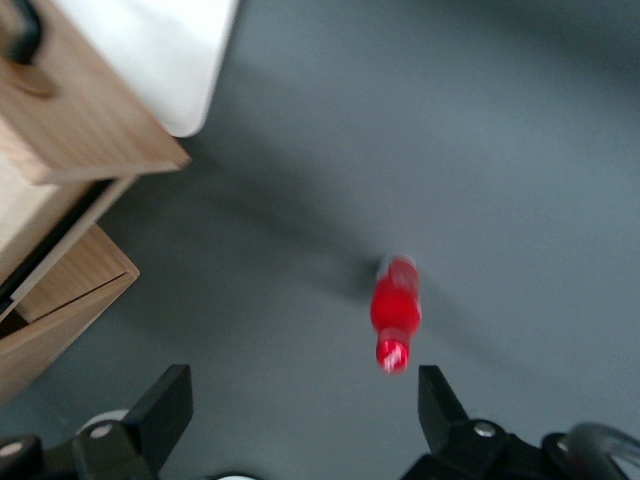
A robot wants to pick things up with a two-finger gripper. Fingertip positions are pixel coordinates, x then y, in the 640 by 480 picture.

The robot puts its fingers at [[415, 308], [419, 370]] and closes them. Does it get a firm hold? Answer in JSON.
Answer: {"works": false, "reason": "slips"}

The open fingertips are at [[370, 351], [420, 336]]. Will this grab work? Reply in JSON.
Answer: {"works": true}

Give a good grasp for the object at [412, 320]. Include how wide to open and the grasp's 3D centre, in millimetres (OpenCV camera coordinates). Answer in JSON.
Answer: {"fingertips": [[353, 348], [427, 318]], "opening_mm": 75, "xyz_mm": [58, 85, 348]}

